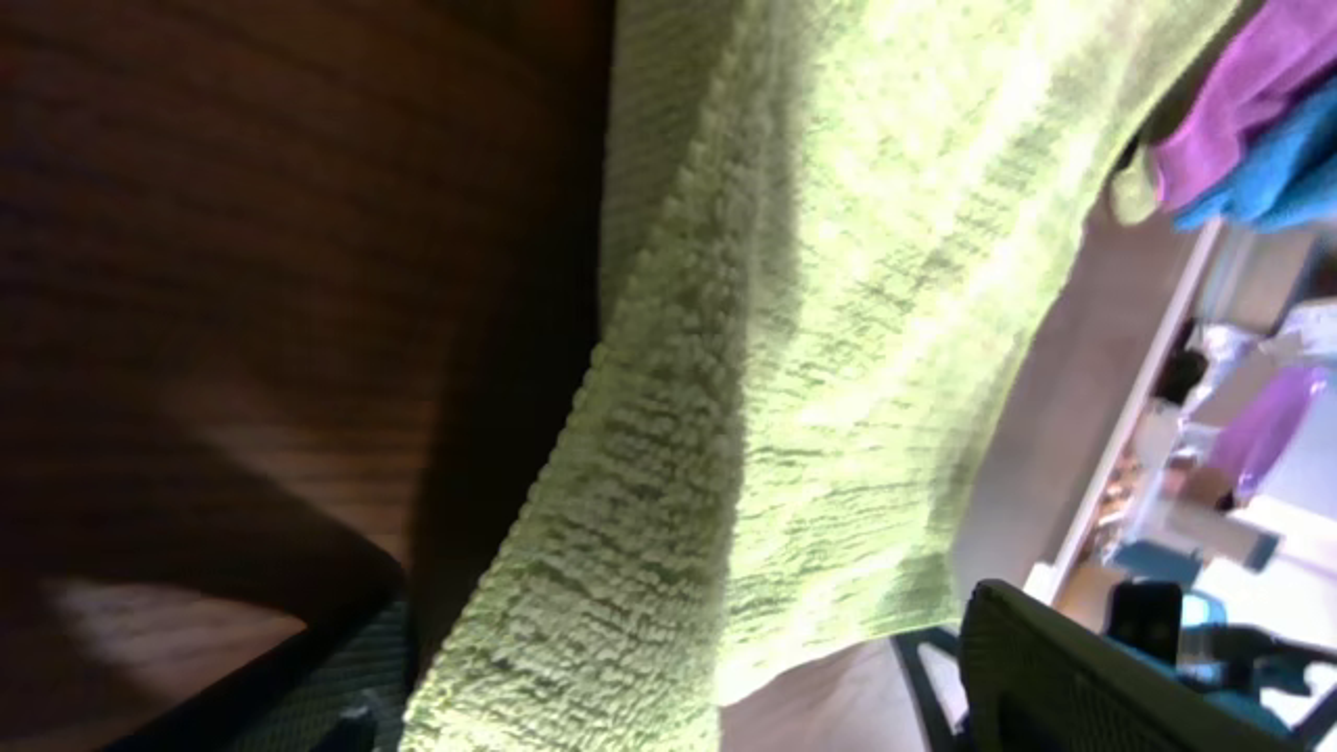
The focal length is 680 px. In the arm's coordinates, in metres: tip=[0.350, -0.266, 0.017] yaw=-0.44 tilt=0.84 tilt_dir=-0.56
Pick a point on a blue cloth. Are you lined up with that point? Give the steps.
Blue cloth: at (1275, 195)
Spot straight below the gripper: (667, 617)
Gap right in the picture: about 0.416 m
Gap up in the picture: about -0.018 m, ignoring height (the point only appears above the landing spot because of the viewpoint)
Picture right, in the arm's axes = (cos(yaw), sin(yaw)) = (cos(-0.44), sin(-0.44)) = (0.905, -0.426)
Picture up, in the arm's axes = (-sin(yaw), cos(yaw)) = (0.426, 0.905)
Move = gap right * picture right + gap up * picture up = 0.416 * (0.905, -0.426) + (-0.018) * (0.426, 0.905) = (0.369, -0.194) m
Goal = tip + move = (0.350, -0.266) + (0.369, -0.194) = (0.719, -0.460) m
Length of the move = sqrt(0.369^2 + (-0.194)^2) = 0.417 m
Lined up (within 0.02 m)? 0.417 >= 0.02, so no
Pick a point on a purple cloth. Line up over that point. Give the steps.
Purple cloth: at (1279, 55)
Spot straight below the gripper: (667, 617)
Gap right in the picture: about 0.371 m
Gap up in the picture: about 0.048 m
Picture right, in the arm's axes = (cos(yaw), sin(yaw)) = (cos(-0.44), sin(-0.44)) = (0.905, -0.426)
Picture up, in the arm's axes = (-sin(yaw), cos(yaw)) = (0.426, 0.905)
Move = gap right * picture right + gap up * picture up = 0.371 * (0.905, -0.426) + 0.048 * (0.426, 0.905) = (0.356, -0.115) m
Goal = tip + move = (0.350, -0.266) + (0.356, -0.115) = (0.706, -0.381) m
Length of the move = sqrt(0.356^2 + (-0.115)^2) = 0.374 m
Lined up before the move (within 0.02 m)? 0.374 >= 0.02, so no
